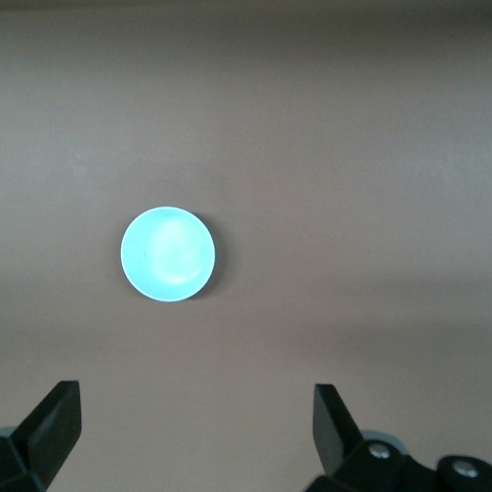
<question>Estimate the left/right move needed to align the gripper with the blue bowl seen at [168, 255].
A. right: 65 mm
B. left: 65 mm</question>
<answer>B</answer>
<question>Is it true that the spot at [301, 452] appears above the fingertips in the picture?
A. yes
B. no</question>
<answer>B</answer>
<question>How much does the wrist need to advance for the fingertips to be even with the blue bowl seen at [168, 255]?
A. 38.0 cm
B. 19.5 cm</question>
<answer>A</answer>
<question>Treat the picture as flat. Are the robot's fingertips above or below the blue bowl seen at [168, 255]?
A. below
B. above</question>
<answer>A</answer>
